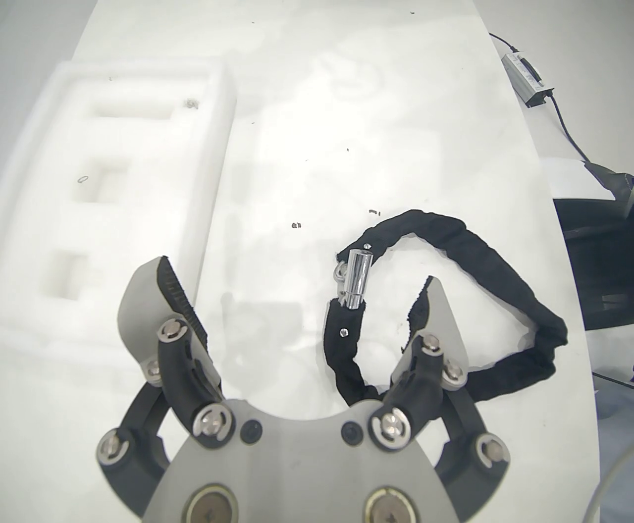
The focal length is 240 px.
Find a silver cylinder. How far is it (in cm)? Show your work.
Location: (359, 260)
Edge pixels: (350, 308), (362, 249)
Apparent span = sqrt((362 - 350)**2 + (308 - 249)**2) = 60 px
True span ~ 4.9 cm
Distance from the camera = focal length * true span / apparent span = 240 * 4.9 / 60 = 19.6 cm
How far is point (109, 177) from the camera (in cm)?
21.7
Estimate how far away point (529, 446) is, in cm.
19.0
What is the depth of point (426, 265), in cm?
22.9
